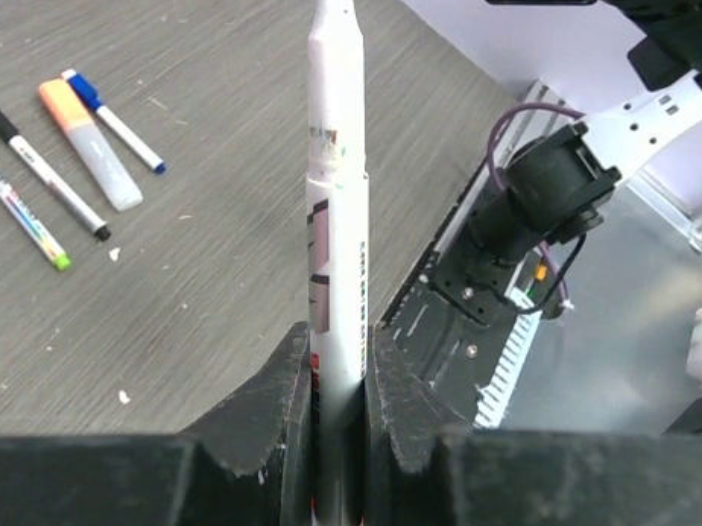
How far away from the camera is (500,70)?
0.808 meters

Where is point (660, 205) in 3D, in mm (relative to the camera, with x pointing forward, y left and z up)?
(788, -409, 75)

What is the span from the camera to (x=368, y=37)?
684mm

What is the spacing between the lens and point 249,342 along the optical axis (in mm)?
446

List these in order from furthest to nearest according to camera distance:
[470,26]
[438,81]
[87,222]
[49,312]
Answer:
[470,26] → [438,81] → [87,222] → [49,312]

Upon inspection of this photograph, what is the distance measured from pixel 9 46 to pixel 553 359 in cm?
55.1

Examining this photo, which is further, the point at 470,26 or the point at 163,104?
the point at 470,26

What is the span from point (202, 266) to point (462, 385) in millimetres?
239

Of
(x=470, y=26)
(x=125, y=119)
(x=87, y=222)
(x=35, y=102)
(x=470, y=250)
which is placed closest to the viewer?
(x=87, y=222)

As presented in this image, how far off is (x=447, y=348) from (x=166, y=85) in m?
0.338

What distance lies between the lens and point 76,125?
446 millimetres

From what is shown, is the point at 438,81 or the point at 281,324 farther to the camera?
the point at 438,81

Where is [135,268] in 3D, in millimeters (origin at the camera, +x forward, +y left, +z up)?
(432, 157, -4)

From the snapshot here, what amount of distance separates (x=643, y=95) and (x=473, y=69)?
1.020 ft

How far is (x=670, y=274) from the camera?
2.399 ft

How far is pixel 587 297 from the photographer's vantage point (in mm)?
642

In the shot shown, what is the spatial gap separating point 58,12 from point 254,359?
1.132ft

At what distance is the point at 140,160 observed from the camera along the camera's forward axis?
474 mm

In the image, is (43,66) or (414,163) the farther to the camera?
(414,163)

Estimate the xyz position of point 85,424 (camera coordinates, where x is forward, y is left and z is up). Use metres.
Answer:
(0.370, 0.167, -0.102)

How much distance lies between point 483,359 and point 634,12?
1.151 feet

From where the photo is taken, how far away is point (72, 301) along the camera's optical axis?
40.1cm

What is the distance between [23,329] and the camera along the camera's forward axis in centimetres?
37.9
